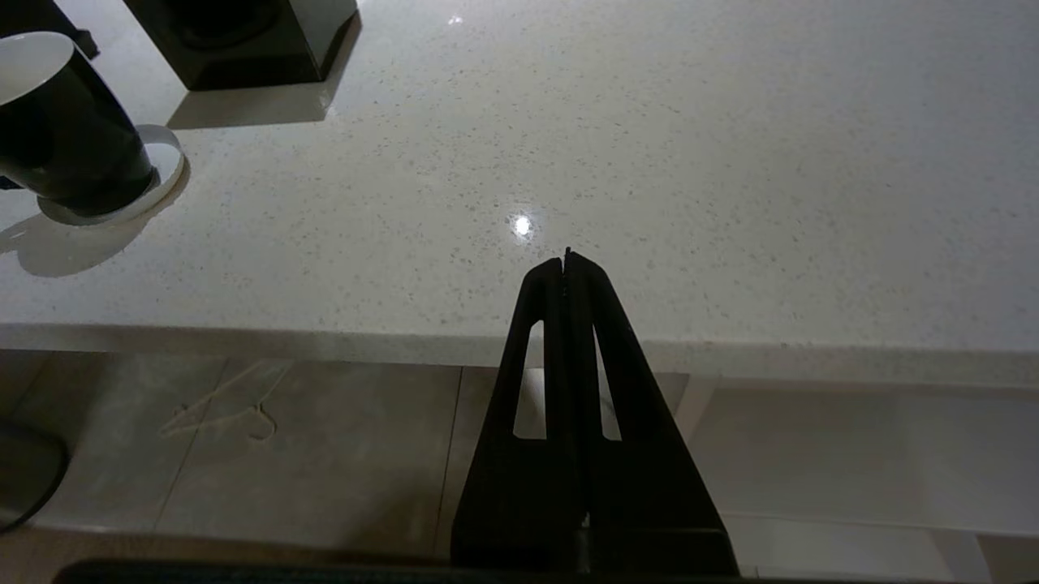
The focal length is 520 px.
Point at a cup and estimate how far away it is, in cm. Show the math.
Pixel: (57, 130)
Edges: (78, 50), (78, 214)
Size in pixels = 214 - 50 = 164 px
Physical size ≈ 10.7 cm
Distance = focal length × physical size / size in pixels = 520 × 10.7 / 164 = 33.9 cm
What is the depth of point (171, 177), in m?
0.38
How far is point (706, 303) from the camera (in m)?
0.29
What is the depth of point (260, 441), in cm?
116.7
